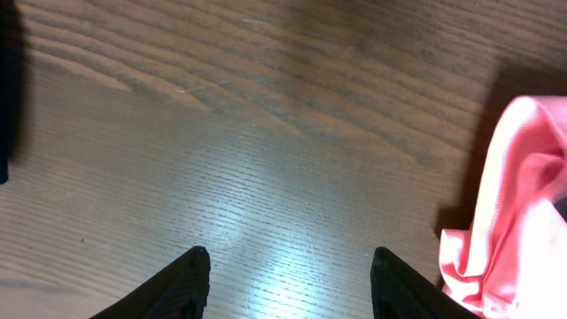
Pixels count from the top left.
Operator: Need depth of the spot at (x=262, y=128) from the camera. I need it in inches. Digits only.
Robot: 8.5
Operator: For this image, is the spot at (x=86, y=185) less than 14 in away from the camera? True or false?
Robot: true
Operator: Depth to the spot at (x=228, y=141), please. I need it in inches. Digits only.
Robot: 8.6
